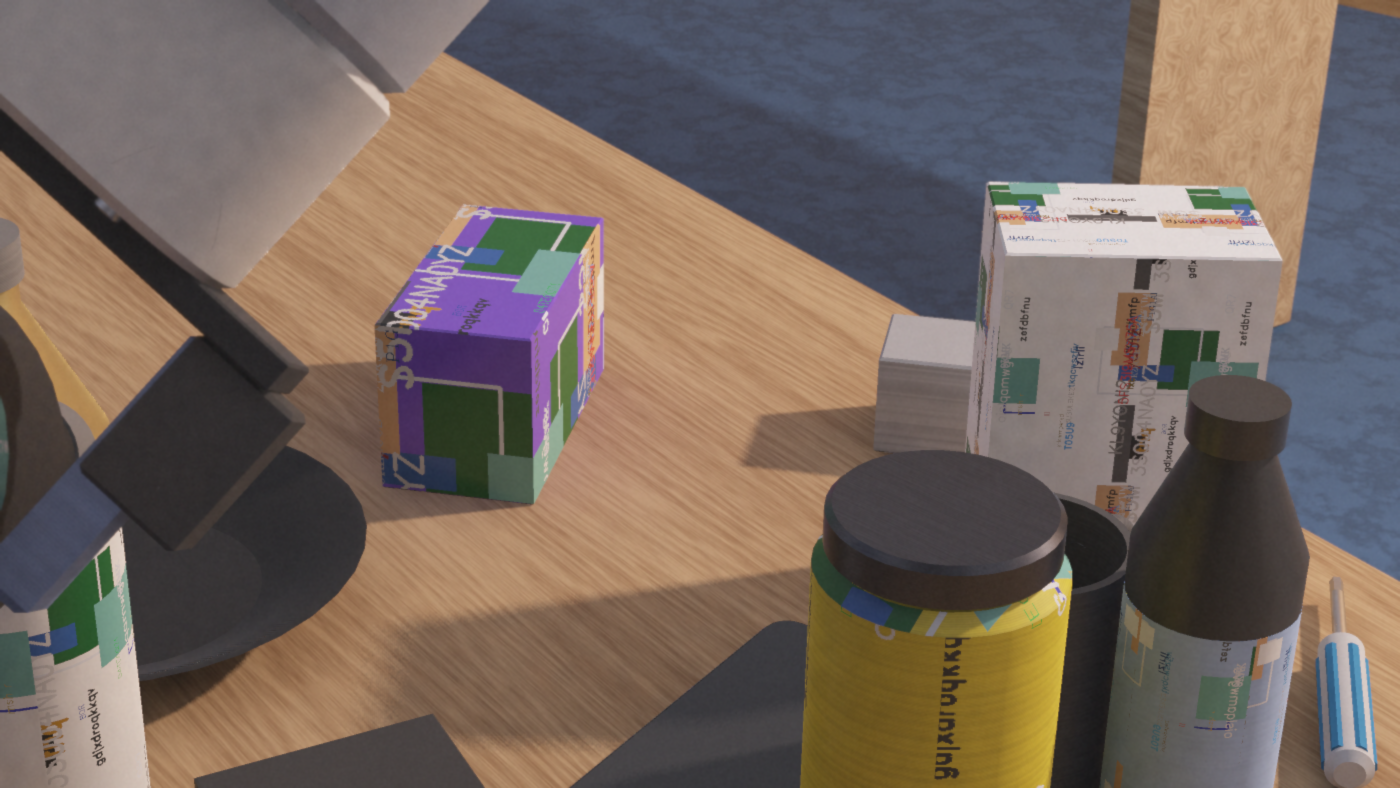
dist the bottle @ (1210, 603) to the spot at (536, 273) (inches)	14.9
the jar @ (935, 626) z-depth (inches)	25.5
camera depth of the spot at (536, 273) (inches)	38.9
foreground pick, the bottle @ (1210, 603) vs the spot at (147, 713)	bottle @ (1210, 603)
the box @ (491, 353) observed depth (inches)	36.9
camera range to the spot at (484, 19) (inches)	140.6
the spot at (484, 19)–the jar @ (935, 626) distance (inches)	118.7
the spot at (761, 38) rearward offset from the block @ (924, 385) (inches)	99.4
